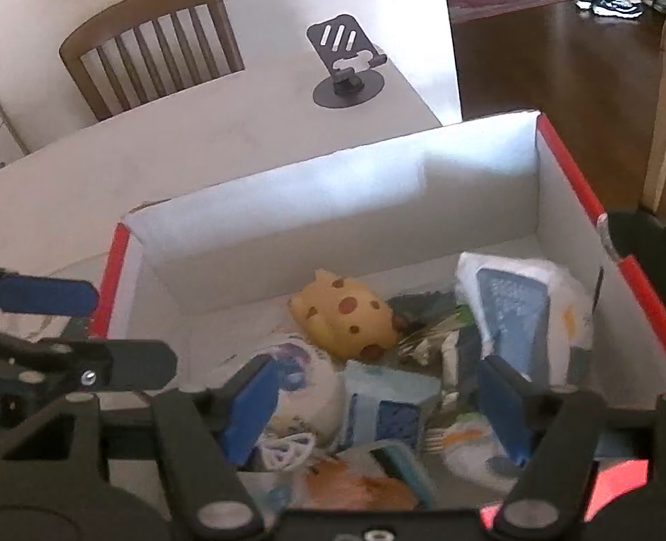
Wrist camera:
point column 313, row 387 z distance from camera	0.282 meters
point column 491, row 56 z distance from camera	1.956 meters
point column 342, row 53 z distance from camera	0.512 meters
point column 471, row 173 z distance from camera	0.319 meters
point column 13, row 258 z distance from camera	0.535 meters
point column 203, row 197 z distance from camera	0.319 meters
